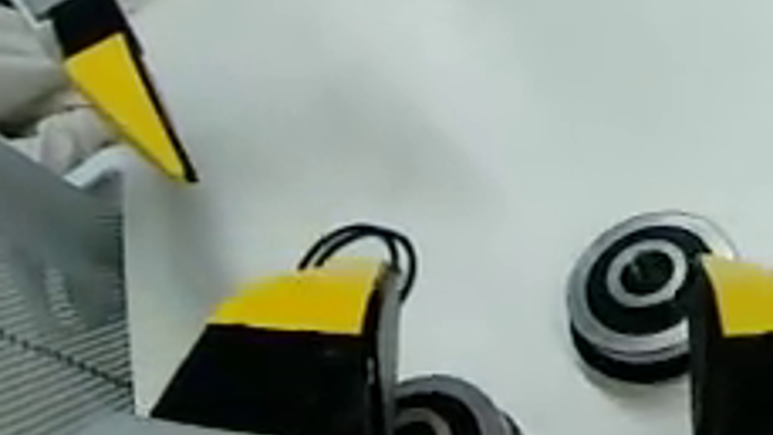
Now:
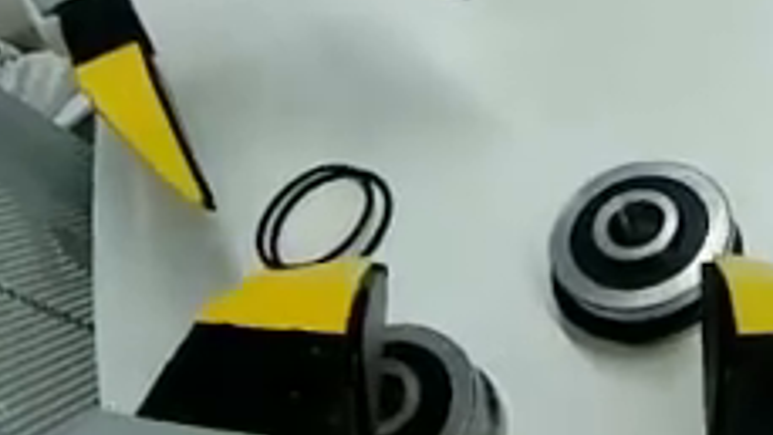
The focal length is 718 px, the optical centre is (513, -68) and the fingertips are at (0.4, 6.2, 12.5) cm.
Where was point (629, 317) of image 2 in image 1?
[645, 359]
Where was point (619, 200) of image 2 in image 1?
[630, 251]
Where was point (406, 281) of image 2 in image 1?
[431, 333]
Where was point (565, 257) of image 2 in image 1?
[582, 308]
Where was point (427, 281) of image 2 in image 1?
[453, 334]
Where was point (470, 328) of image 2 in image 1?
[496, 377]
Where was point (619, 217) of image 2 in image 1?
[631, 267]
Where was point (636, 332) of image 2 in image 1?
[651, 372]
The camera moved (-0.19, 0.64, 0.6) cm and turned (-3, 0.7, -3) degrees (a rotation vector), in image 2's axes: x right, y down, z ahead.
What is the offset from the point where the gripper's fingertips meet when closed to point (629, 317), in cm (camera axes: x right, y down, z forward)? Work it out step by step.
In image 1: (645, 359)
Lens distortion: too large to triangulate
Depth ≈ 13.2 cm
Right of the camera ≈ 2.4 cm
Down from the camera ≈ 8.0 cm
Offset = (right, down, depth) - fingertips = (2.4, 8.0, 13.2) - (0.4, 6.2, 12.5) = (2.0, 1.8, 0.7) cm
Between the fingers? no
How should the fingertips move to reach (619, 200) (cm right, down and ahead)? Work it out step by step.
In image 1: (630, 251)
Lens distortion: too large to triangulate
Depth ≈ 15.4 cm
Right of the camera ≈ 2.4 cm
Down from the camera ≈ 6.1 cm
Offset = (right, down, depth) - fingertips = (2.4, 6.1, 15.4) - (0.4, 6.2, 12.5) = (2.0, -0.1, 2.9) cm
Between the fingers? no
